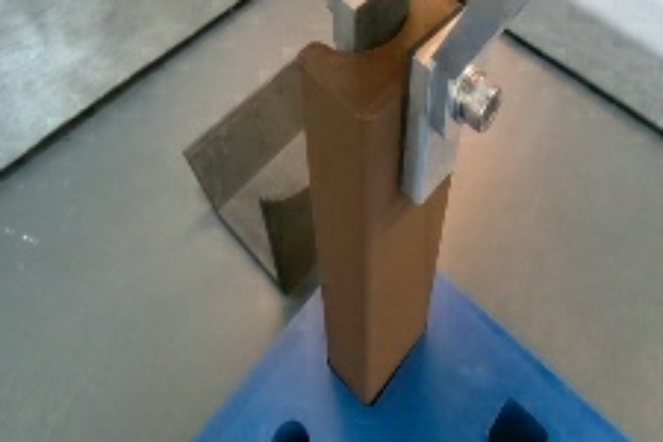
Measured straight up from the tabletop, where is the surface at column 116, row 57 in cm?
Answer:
1.9 cm
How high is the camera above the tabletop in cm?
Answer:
27.2 cm
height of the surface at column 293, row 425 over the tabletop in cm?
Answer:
4.7 cm
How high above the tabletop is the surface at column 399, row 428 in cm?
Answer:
5.0 cm
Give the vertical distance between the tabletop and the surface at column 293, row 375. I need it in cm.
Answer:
5.0 cm
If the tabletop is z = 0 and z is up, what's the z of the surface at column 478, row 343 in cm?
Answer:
4.9 cm
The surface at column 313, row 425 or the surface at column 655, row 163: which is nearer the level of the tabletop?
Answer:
The surface at column 655, row 163
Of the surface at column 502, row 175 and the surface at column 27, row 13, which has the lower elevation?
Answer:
The surface at column 502, row 175
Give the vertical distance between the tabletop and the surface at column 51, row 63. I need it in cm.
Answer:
3.6 cm
